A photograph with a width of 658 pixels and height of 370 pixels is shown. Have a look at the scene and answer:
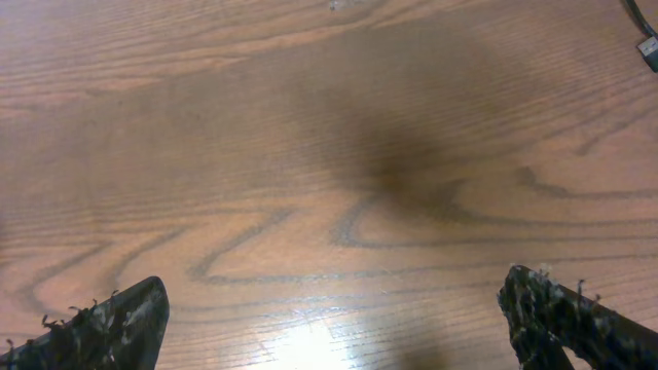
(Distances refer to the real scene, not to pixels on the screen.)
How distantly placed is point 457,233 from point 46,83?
0.507m

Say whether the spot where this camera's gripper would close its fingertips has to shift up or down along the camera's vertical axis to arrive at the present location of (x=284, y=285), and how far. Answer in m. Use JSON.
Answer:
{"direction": "down", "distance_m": 0.057}

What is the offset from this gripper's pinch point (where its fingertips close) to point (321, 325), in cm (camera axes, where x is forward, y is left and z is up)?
(19.2, 0.4, -8.7)

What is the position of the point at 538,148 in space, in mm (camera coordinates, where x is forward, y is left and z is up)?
(295, -189, 31)

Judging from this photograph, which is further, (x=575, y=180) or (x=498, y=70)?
(x=498, y=70)

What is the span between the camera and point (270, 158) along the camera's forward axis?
1.101 ft

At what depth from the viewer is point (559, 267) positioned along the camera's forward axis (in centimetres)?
26.8

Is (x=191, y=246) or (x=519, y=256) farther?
(x=191, y=246)

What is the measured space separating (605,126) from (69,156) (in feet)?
1.793

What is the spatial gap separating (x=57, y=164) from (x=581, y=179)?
535 mm

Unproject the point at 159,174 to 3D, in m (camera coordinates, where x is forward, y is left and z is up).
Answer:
(0.352, 0.176, 0.010)

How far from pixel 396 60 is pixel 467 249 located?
0.649ft

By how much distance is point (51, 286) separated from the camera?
1.112ft

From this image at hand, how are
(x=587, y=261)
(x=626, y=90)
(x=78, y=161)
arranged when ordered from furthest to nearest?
(x=78, y=161) → (x=626, y=90) → (x=587, y=261)

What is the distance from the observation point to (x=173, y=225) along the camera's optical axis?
33.4cm

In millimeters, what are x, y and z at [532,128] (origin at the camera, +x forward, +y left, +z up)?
(300, -187, 49)

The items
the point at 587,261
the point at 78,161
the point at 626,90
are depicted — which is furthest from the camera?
the point at 78,161

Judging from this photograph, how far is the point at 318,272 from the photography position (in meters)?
0.299

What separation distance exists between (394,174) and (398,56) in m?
0.127

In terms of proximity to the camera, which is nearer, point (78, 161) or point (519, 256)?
point (519, 256)

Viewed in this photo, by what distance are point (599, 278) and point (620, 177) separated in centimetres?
8.8

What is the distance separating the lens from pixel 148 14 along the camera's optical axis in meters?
0.414

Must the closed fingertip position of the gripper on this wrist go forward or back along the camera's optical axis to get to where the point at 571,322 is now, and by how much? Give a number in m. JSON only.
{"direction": "back", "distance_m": 0.030}

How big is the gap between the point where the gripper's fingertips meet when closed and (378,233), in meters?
0.210

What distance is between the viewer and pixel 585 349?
0.061 meters

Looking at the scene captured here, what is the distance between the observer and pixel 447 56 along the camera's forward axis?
334 millimetres

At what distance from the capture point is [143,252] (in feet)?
1.089
